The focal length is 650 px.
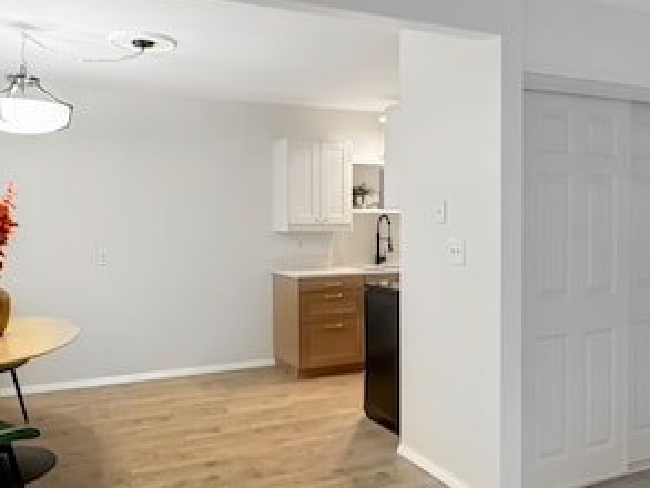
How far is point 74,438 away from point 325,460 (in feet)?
5.31

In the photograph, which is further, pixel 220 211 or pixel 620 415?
pixel 220 211

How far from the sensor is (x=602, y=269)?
3.23 metres

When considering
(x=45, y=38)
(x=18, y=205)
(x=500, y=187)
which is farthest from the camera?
(x=18, y=205)

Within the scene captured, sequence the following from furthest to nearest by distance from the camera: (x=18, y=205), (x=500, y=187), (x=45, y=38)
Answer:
1. (x=18, y=205)
2. (x=45, y=38)
3. (x=500, y=187)

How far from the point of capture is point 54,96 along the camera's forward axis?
17.4 feet

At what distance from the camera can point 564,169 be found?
3.15 meters

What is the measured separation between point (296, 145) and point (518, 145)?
10.9ft

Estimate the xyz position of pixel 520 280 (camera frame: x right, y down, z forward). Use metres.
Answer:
(0.88, 0.17, 2.91)

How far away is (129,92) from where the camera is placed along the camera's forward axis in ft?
18.3

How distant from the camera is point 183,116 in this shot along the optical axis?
19.1 ft

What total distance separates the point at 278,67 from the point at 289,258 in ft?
6.74

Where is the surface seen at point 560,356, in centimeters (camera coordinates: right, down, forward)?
(115, 55, 312)

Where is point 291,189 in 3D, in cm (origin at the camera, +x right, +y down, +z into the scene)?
(-29, -47, 601)

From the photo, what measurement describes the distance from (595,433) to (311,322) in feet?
9.25

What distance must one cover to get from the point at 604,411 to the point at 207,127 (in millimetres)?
4074

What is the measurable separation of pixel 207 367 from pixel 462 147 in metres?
3.57

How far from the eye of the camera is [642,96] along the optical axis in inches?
131

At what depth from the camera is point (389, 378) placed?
4.16m

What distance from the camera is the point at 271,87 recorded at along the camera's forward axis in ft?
17.7

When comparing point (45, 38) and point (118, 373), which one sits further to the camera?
point (118, 373)

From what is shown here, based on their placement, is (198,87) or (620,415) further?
(198,87)

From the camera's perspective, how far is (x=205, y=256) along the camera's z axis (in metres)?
5.88
